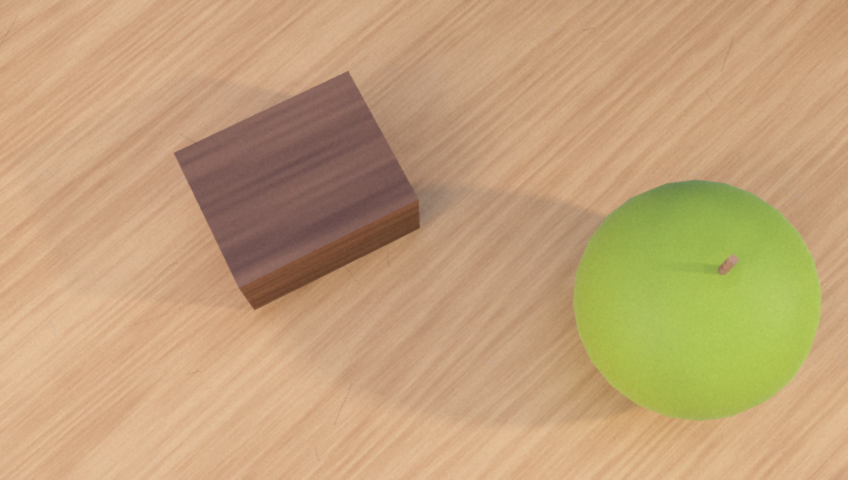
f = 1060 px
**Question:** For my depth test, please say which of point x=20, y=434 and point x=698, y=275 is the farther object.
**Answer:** point x=20, y=434

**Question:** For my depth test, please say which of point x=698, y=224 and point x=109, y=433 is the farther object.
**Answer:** point x=109, y=433

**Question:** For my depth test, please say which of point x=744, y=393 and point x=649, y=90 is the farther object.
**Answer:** point x=649, y=90

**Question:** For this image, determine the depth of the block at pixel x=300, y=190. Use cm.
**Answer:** 31.4 cm

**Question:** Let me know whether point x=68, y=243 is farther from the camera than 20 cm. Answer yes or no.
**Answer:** yes

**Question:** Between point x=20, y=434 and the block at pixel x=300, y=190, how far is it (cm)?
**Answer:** 11.4 cm

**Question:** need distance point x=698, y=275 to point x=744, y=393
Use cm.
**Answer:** 3.5 cm

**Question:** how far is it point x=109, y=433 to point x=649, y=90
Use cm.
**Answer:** 20.5 cm

